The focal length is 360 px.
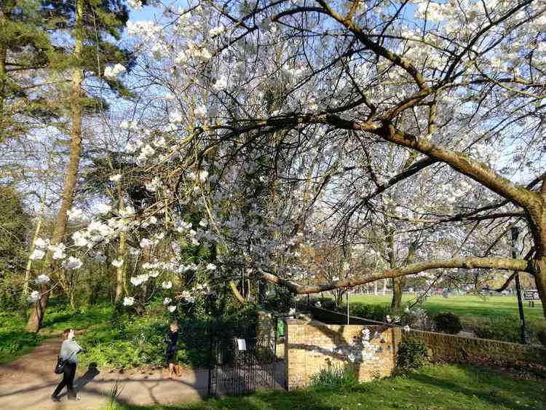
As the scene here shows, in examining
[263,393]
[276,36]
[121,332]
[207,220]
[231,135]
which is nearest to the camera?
[231,135]

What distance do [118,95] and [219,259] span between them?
7.31 m

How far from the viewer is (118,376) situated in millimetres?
8680

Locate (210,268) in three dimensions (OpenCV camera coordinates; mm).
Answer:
(-1103, 1122, 6352)

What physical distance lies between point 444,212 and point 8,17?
13.2m

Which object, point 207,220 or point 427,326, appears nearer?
point 207,220

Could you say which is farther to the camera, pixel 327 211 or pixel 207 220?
pixel 327 211

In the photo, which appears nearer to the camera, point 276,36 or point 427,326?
point 276,36

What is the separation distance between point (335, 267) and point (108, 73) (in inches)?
611

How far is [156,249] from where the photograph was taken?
7125 mm

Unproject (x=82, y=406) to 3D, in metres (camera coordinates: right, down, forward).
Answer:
(-3.38, 3.59, 6.38)

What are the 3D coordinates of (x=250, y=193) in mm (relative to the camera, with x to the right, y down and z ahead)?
(-364, -191, 5871)

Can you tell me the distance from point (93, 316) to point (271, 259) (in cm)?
1324

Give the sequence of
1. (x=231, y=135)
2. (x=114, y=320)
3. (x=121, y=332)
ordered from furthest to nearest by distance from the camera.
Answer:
1. (x=114, y=320)
2. (x=121, y=332)
3. (x=231, y=135)

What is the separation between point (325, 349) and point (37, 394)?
242 inches

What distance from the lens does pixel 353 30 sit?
8.90ft

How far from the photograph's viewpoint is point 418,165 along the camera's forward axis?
356 cm

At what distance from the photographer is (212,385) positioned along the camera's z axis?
7.64m

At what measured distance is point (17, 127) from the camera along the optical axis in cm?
1074

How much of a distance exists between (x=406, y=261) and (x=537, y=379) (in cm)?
493

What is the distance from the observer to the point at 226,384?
25.5 ft

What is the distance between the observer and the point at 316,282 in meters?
19.3

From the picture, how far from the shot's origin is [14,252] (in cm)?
1353
